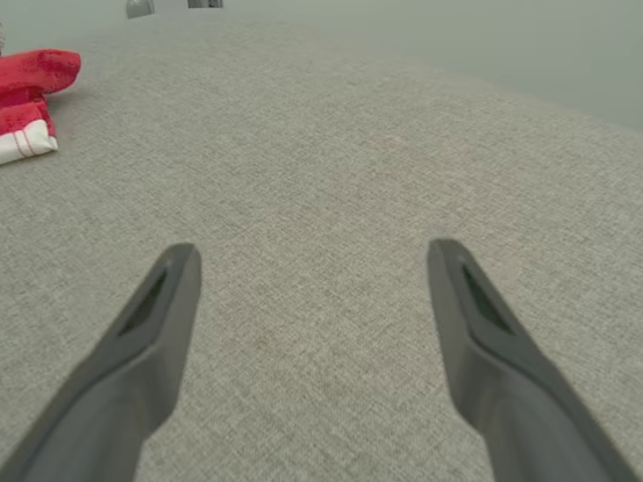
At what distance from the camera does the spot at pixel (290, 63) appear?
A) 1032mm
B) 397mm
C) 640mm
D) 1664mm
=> B
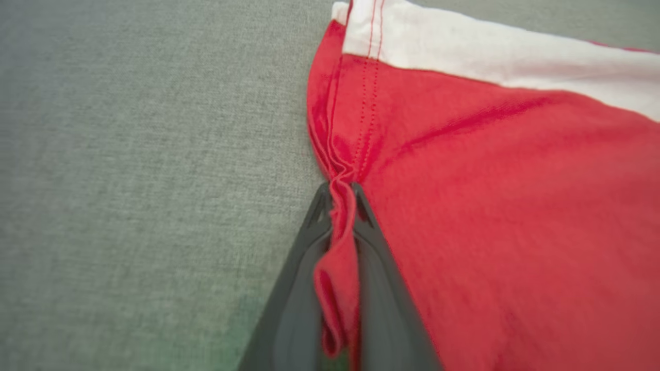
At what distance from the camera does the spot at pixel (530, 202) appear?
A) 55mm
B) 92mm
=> B
